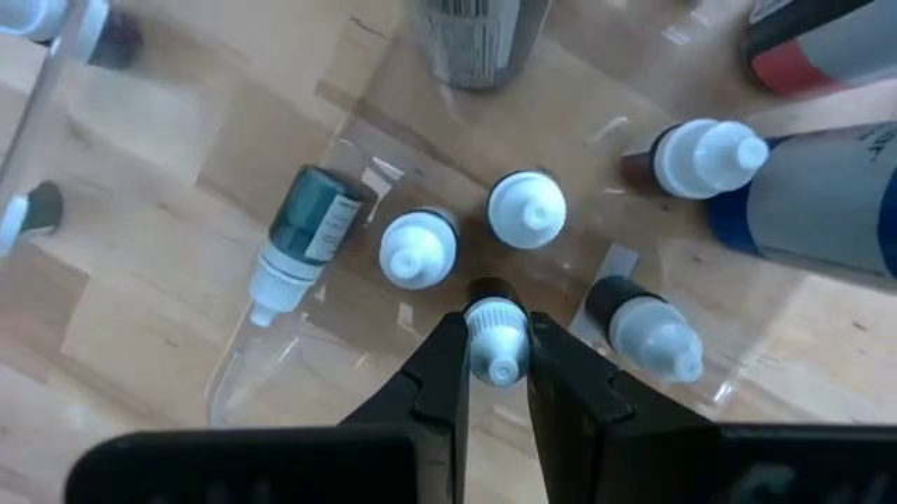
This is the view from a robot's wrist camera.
Across, is the white ribbed cap near (655, 338) bigger than 4 centimetres? Reply YES or NO.
NO

Measure the straight-line distance from the white ribbed cap near (655, 338) to the small white-capped bottle near (418, 244). [centimeters]
5.6

